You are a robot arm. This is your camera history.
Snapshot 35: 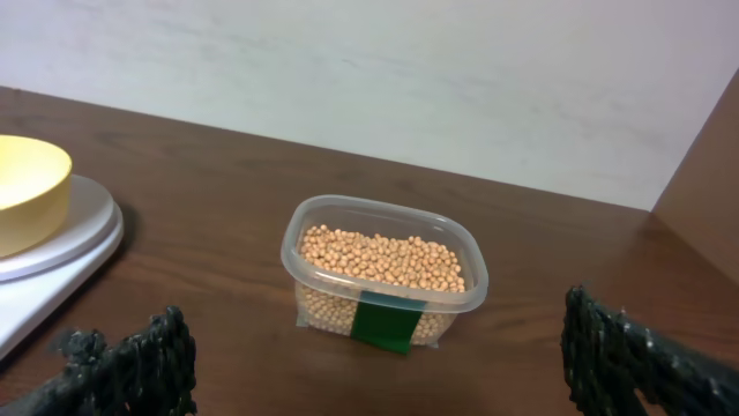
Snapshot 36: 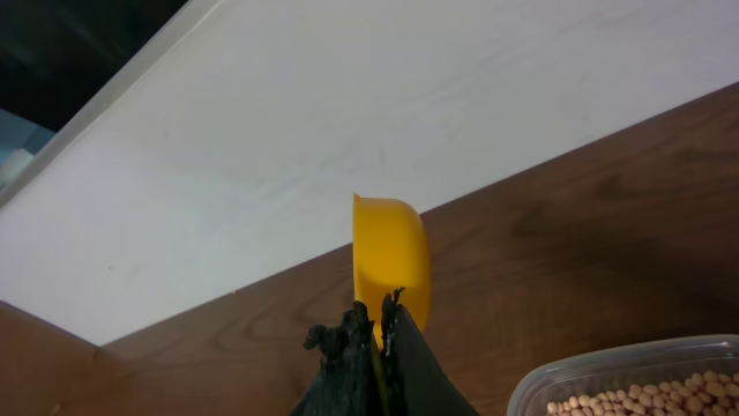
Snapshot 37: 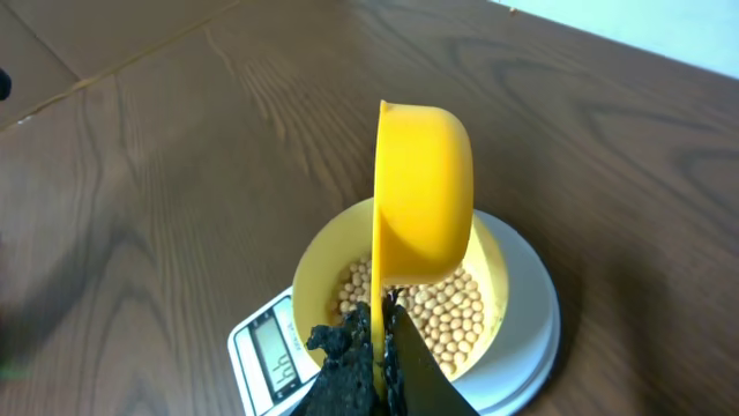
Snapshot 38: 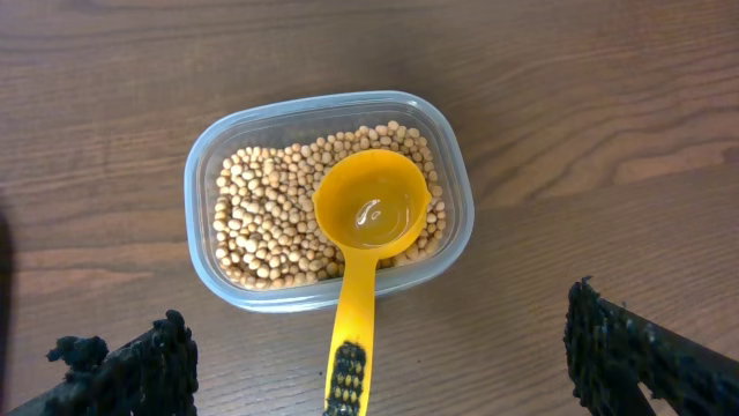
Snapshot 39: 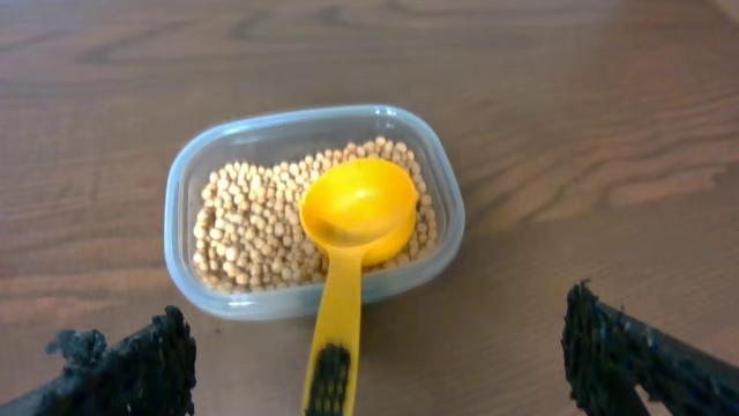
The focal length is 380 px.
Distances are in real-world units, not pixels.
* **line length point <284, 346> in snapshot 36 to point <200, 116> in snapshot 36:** 32.8 centimetres
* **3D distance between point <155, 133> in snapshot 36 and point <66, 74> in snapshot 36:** 39.8 centimetres
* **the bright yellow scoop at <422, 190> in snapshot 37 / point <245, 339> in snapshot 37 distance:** 23.4 centimetres
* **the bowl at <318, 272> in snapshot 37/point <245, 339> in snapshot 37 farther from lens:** point <245, 339> in snapshot 37
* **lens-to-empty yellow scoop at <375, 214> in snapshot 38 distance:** 23.3 centimetres
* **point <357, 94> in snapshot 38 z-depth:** 23.0 centimetres
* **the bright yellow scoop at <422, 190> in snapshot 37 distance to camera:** 10.0 centimetres
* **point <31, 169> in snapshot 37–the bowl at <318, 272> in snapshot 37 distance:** 60.5 centimetres
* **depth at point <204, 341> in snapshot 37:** 30.9 centimetres
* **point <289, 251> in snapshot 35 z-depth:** 26.4 centimetres
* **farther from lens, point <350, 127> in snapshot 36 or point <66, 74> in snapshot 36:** point <66, 74> in snapshot 36
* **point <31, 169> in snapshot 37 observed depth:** 57.7 centimetres
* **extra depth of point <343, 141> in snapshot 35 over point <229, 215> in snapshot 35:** 20.7 centimetres
